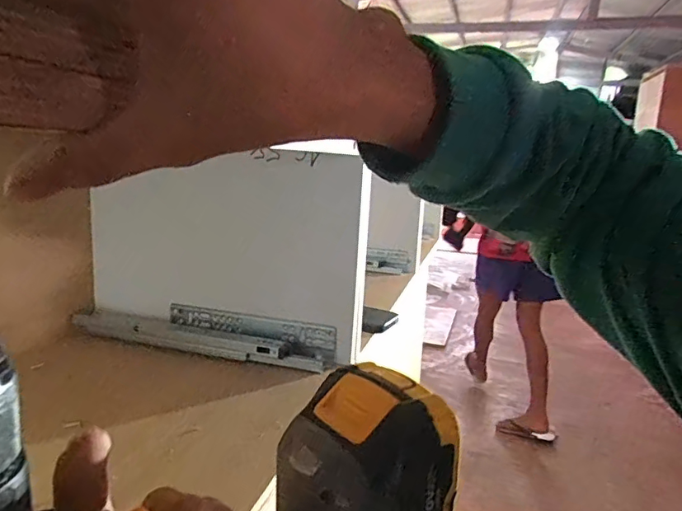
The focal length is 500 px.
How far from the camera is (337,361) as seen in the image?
621 mm

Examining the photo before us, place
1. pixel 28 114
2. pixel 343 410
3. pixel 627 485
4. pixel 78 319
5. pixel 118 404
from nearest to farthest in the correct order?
1. pixel 28 114
2. pixel 343 410
3. pixel 118 404
4. pixel 78 319
5. pixel 627 485

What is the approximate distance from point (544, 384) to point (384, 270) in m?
1.47

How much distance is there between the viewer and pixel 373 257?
44.65 inches

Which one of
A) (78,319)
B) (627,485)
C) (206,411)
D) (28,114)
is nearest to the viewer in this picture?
(28,114)

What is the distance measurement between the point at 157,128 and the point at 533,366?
232.6 centimetres

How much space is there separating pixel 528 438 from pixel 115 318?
7.041ft

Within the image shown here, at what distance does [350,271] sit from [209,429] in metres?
0.24

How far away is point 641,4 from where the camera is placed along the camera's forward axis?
24.3cm

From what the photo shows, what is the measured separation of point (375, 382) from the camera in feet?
0.82

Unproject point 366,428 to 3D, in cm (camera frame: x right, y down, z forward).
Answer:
(1.2, 7.9, 22.9)

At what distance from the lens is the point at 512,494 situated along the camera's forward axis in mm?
2055

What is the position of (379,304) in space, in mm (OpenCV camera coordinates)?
(85, 107, 1105)

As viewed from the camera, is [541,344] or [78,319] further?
[541,344]

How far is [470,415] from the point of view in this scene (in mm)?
2421

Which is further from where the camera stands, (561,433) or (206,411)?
(561,433)

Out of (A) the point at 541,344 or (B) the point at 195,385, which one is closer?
(B) the point at 195,385

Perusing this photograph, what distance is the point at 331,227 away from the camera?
0.59 metres

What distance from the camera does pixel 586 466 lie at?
7.250 ft

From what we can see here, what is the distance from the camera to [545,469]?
2201 millimetres

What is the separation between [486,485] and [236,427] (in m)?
1.90

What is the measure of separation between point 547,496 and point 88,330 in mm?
2017

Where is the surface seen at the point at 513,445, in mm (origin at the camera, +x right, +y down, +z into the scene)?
(786, 867, 2304)
